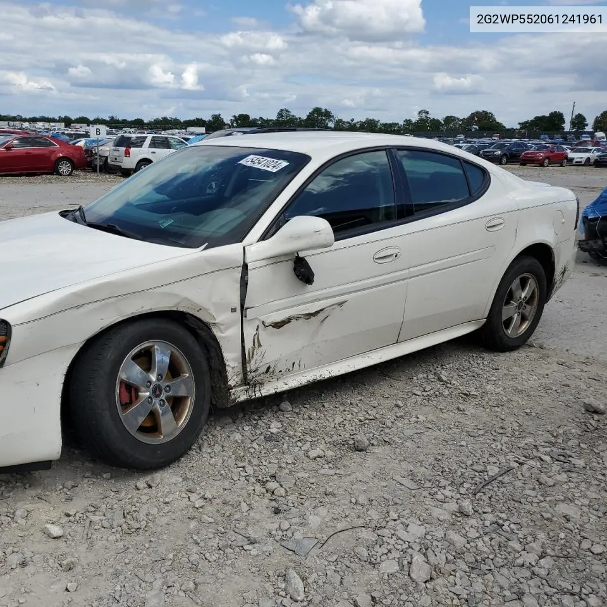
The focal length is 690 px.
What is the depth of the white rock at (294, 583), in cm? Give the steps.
Opposite edges: (293, 570), (294, 601)
Actual size ≈ 11.3 cm
Apparent size = √((294 − 293)² + (601 − 570)²) = 31 px
Distance from the camera = focal length × actual size / apparent size = 690 × 11.3 / 31 = 251.5 cm
